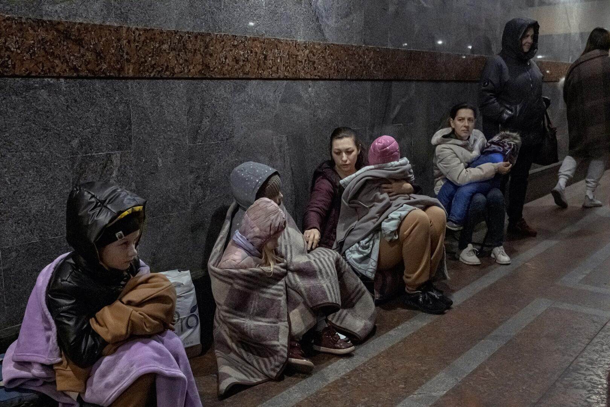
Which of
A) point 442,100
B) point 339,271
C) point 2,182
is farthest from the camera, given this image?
point 442,100

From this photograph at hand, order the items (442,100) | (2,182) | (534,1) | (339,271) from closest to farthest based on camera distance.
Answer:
(2,182) → (339,271) → (442,100) → (534,1)

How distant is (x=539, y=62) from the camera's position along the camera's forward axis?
341 inches

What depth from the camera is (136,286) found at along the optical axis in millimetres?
2436

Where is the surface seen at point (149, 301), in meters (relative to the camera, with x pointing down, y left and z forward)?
(0.40, 0.64, 2.39)

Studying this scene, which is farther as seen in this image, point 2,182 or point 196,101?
point 196,101

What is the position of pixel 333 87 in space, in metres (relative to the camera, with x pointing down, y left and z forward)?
(-0.96, -0.24, 4.87)

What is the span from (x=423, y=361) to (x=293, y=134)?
1.99m

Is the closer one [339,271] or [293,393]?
[293,393]

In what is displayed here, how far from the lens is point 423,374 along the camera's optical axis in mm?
3324

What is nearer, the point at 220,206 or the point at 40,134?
the point at 40,134

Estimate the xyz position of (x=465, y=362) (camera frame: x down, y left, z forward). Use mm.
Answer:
(942, -949, 3453)

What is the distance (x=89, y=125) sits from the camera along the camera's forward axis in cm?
320

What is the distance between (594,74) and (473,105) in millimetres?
1375

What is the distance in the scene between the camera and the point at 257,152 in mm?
4238

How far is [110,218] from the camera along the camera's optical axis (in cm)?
222

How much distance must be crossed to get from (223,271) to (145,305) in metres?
0.83

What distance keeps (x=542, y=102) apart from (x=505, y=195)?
4.86ft

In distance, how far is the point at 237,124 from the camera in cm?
405

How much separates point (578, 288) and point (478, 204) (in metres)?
1.04

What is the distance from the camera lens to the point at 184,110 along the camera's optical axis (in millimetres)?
3689

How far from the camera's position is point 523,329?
3.91 m

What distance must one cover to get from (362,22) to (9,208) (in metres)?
3.35
